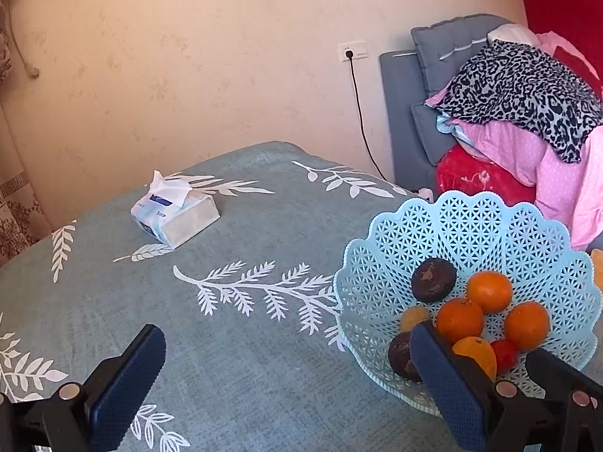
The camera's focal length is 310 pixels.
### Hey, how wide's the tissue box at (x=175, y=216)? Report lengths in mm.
89 millimeters

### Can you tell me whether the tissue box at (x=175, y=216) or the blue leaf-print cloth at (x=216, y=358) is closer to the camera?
the blue leaf-print cloth

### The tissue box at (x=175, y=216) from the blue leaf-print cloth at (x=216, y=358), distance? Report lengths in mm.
220 millimeters

